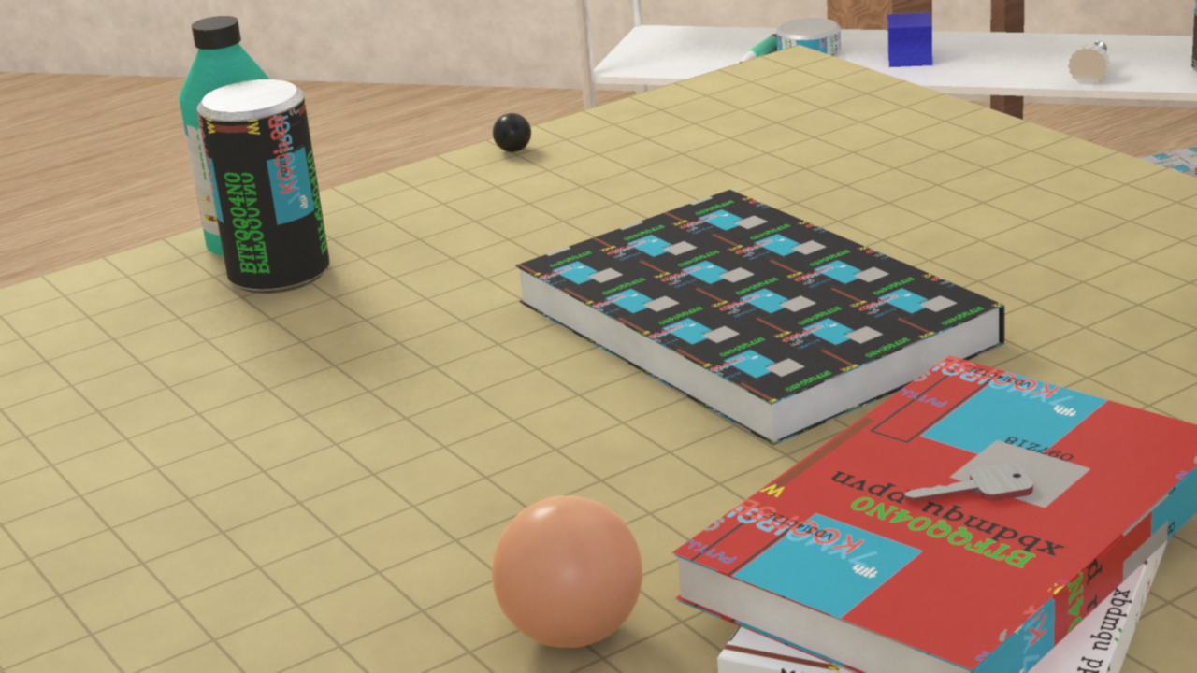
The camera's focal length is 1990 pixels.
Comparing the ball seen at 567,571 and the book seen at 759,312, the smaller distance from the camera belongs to the ball.
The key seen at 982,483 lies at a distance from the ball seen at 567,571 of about 19.2 centimeters.
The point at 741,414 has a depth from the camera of 105.3 centimeters.
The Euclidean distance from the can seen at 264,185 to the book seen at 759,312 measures 32.4 centimeters.
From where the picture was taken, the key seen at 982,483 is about 88.7 centimeters away.
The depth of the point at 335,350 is 117.8 centimeters.
